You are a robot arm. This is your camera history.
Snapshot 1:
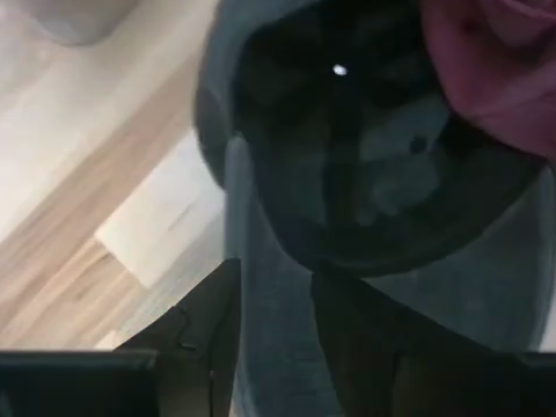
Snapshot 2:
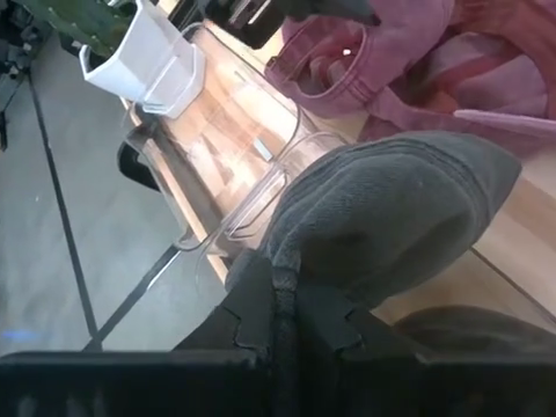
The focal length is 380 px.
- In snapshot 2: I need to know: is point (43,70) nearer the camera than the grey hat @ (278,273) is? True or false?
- false
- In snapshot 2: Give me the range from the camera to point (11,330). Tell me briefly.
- About 253 centimeters from the camera.
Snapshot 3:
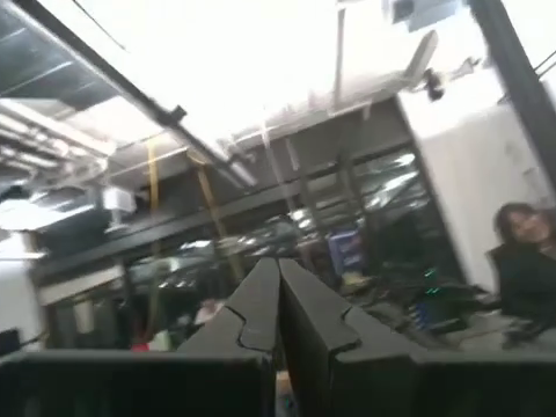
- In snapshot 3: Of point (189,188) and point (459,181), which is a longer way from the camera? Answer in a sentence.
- I think point (189,188).
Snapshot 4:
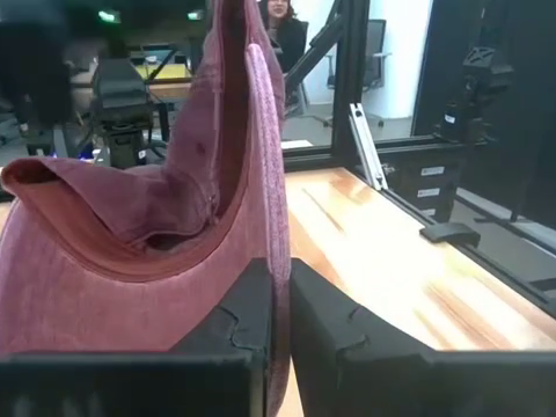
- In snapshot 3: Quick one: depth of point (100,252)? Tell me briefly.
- 457 centimeters, roughly.
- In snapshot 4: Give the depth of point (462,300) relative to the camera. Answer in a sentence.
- The depth is 34 centimeters.
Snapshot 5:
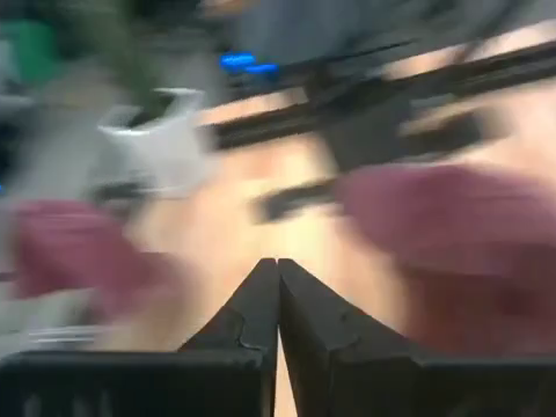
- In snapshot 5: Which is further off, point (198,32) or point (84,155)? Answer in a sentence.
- Point (198,32) lies farther out.
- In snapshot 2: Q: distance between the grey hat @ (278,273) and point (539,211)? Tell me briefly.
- Somewhere around 27 centimeters.
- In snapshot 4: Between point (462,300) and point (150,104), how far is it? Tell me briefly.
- Close to 46 centimeters.
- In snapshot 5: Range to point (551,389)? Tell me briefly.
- Somewhere near 4 centimeters.
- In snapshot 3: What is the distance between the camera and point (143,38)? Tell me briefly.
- Around 242 centimeters.
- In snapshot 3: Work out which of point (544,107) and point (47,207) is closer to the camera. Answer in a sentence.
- Point (544,107) is nearer the lens.
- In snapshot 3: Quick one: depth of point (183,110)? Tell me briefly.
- Depth: 218 centimeters.
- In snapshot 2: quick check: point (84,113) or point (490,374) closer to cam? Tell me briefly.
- Point (490,374).
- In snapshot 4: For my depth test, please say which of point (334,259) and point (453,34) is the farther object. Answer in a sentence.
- Point (453,34) is farther.
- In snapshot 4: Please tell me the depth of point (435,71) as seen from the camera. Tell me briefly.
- Depth: 267 centimeters.
